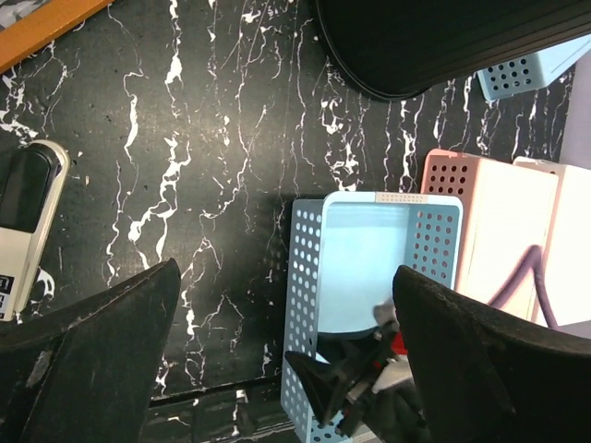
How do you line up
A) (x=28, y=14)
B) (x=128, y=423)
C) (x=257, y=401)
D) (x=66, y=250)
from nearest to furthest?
(x=128, y=423), (x=28, y=14), (x=66, y=250), (x=257, y=401)

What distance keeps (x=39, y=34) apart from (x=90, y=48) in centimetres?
4.2

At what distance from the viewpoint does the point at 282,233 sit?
43.2 centimetres

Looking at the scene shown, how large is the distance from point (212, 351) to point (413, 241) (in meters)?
0.305

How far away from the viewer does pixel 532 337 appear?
0.072 metres

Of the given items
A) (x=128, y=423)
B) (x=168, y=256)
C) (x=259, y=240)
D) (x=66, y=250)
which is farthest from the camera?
(x=259, y=240)

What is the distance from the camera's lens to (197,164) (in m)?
0.374

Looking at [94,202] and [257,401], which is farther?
[257,401]

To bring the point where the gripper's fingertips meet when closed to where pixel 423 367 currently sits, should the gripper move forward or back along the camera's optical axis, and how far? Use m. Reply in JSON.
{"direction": "back", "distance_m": 0.036}

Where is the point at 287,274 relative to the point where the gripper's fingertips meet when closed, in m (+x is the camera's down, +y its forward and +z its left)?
(0.043, 0.294, 0.000)

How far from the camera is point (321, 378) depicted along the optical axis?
1.041ft

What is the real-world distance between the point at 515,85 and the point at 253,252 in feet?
1.489

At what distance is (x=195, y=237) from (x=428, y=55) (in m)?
0.300

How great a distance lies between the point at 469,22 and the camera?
0.988 feet

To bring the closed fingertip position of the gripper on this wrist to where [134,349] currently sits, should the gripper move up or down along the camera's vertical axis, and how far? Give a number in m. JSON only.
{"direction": "down", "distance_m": 0.018}

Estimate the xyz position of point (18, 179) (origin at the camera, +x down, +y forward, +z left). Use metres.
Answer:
(-0.033, 0.262, 0.198)

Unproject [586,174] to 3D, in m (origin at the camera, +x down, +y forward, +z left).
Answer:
(-0.079, 0.575, -0.480)

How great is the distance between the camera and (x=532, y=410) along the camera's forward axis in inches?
2.50

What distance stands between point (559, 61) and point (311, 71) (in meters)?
0.363

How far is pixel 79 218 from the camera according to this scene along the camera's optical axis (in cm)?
33.2

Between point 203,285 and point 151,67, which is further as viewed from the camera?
point 203,285

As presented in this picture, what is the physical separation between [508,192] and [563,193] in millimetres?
142

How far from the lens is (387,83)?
429mm

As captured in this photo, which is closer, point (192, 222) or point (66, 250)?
point (66, 250)

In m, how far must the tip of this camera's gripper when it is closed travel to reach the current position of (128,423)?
0.075

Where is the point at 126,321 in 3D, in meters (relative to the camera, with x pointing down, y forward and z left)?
(0.027, 0.101, 0.046)

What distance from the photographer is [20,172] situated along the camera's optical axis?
0.855 feet
